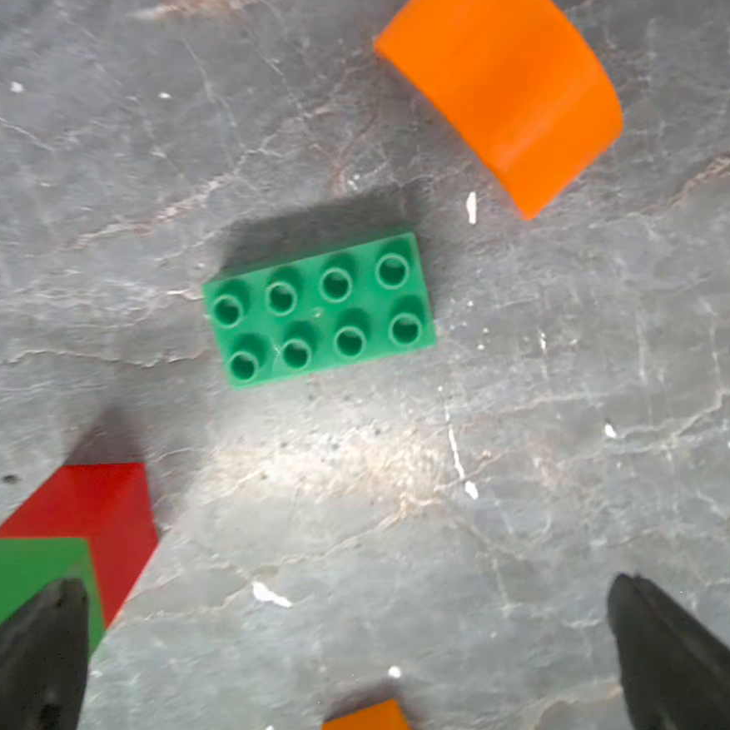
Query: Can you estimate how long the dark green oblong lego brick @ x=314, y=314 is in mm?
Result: Estimated 64 millimeters.
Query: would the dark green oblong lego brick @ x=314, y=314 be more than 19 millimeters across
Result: Yes
